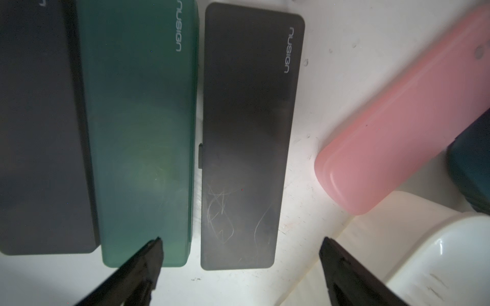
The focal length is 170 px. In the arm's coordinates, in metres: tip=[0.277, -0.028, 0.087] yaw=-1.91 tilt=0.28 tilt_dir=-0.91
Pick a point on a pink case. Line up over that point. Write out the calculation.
Pink case: at (416, 118)
Where the gripper would land: (232, 199)
Gap right in the picture ≈ 0.166 m
Gap up in the picture ≈ 0.061 m
Picture right, in the arm's axes = (cos(yaw), sin(yaw)) = (cos(-1.91), sin(-1.91)) = (-0.333, -0.943)
Picture up, in the arm's axes = (-sin(yaw), cos(yaw)) = (0.943, -0.333)
Move = gap right × picture right + gap up × picture up = 0.166 × (-0.333, -0.943) + 0.061 × (0.943, -0.333) = (0.002, -0.177) m
Target = tip + move = (0.277, -0.028) + (0.002, -0.177) = (0.279, -0.205) m
Distance to move = √(0.002² + (-0.177)²) = 0.177 m
Already lined up (within 0.02 m)? 0.177 ≥ 0.02, so no
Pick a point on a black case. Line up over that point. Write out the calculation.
Black case: at (252, 38)
Where the gripper would land: (232, 199)
Gap right in the picture ≈ 0.015 m
Gap up in the picture ≈ 0.113 m
Picture right, in the arm's axes = (cos(yaw), sin(yaw)) = (cos(-1.91), sin(-1.91)) = (-0.333, -0.943)
Picture up, in the arm's axes = (-sin(yaw), cos(yaw)) = (0.943, -0.333)
Move = gap right × picture right + gap up × picture up = 0.015 × (-0.333, -0.943) + 0.113 × (0.943, -0.333) = (0.102, -0.052) m
Target = tip + move = (0.277, -0.028) + (0.102, -0.052) = (0.379, -0.080) m
Distance to move = √(0.102² + (-0.052)²) = 0.114 m
Already lined up (within 0.02 m)? 0.114 ≥ 0.02, so no
